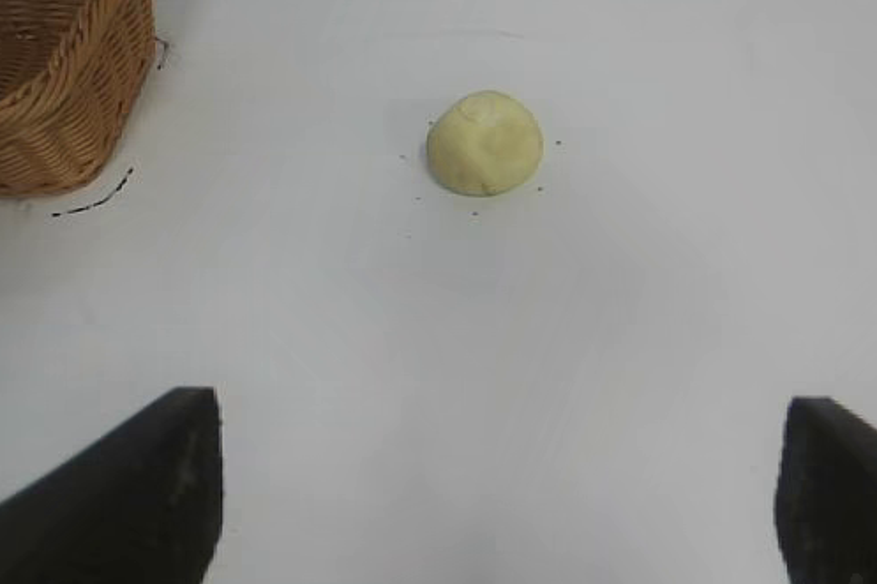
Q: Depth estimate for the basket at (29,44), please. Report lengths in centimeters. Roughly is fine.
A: ~58 centimeters
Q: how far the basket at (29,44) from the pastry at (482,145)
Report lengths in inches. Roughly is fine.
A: ~12 inches
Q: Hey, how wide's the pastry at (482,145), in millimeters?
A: ~64 millimeters
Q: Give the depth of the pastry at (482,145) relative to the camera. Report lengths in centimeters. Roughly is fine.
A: ~47 centimeters
